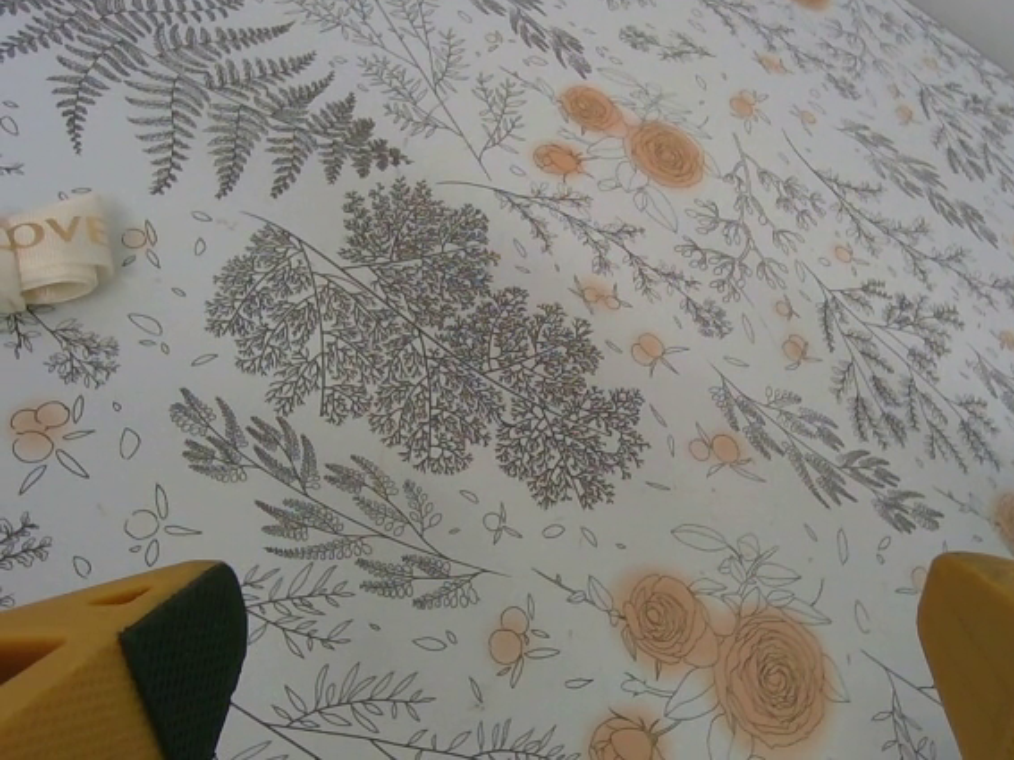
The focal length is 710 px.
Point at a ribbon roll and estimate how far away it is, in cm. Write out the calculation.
Position in the image: (54, 253)
Edge pixels: (41, 207), (64, 301)
Span in the image = sqrt((64 - 41)^2 + (301 - 207)^2) = 97 px
Physical span: about 2.8 cm
Depth = focal length * physical span / span in the image = 710 * 2.8 / 97 = 20.5 cm
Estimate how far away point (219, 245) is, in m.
0.238
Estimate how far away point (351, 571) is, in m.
0.204
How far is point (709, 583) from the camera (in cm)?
23.7
